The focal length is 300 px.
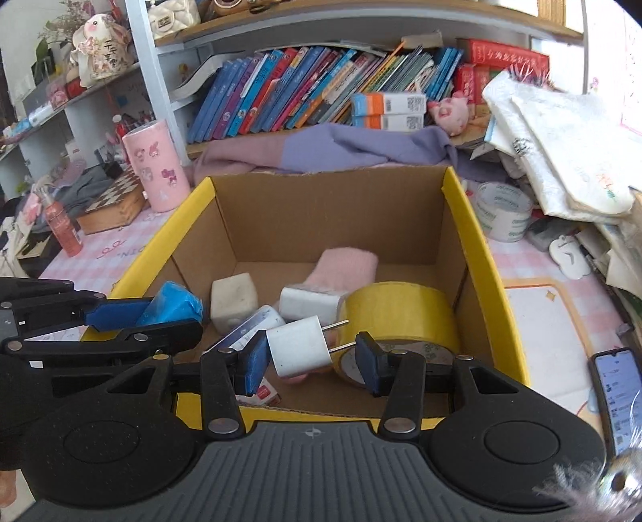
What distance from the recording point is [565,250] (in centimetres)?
28.2

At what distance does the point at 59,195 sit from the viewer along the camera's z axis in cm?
58.0

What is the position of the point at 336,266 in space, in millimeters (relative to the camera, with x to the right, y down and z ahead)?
(25, -1, 296)

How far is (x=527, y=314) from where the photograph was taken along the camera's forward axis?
0.242 m

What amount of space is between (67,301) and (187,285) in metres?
0.137

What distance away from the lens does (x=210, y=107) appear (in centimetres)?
61.0

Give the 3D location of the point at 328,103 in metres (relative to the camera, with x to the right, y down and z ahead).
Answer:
(0.039, -0.356, 0.583)

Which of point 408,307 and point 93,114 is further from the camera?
point 93,114

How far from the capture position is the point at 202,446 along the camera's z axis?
51mm

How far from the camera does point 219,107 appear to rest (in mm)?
608

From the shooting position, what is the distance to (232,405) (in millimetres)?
64

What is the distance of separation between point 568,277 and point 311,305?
310 mm

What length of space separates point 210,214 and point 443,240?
230 millimetres

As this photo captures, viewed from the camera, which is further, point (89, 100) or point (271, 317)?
point (89, 100)

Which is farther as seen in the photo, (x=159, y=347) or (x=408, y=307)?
(x=408, y=307)

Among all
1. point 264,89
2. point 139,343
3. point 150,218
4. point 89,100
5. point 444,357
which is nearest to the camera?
point 139,343

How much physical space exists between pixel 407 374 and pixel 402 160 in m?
0.506

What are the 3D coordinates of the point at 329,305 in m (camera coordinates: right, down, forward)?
(0.014, 0.030, 0.232)

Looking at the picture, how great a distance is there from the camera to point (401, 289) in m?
0.187

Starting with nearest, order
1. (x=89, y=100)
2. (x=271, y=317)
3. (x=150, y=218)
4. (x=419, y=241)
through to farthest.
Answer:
(x=271, y=317) → (x=419, y=241) → (x=150, y=218) → (x=89, y=100)

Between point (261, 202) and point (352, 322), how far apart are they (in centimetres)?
16.4

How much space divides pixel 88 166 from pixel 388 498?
1.063m

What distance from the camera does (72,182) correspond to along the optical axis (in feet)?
2.009
